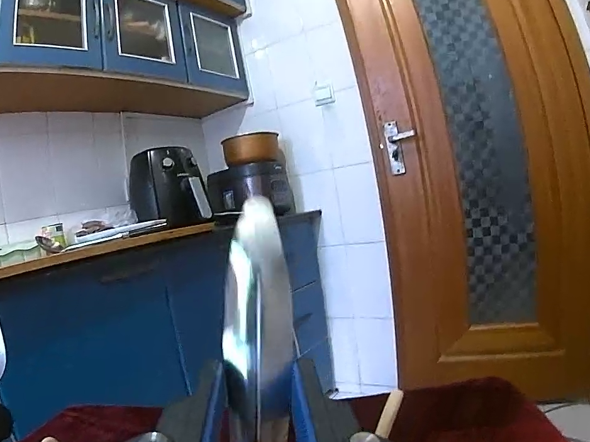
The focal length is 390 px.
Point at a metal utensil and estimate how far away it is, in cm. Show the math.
Position in the image: (258, 353)
Edge pixels: (230, 425), (288, 424)
Apparent span = √((288 − 230)² + (425 − 424)²) = 58 px
True span ≈ 1.8 cm
Distance = focal length × true span ÷ apparent span = 390 × 1.8 ÷ 58 = 12.1 cm
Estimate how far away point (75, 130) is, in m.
1.219
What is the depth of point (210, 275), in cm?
104.3
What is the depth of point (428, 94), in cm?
107.5
